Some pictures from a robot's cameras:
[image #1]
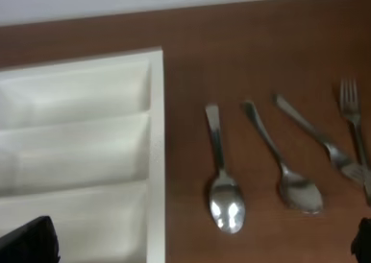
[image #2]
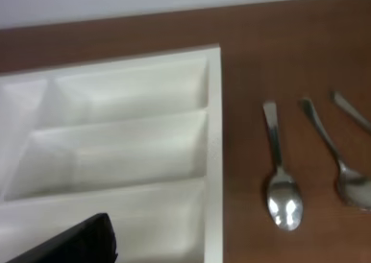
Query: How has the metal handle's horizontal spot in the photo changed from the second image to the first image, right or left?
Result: left
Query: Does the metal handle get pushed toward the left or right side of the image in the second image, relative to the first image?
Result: right
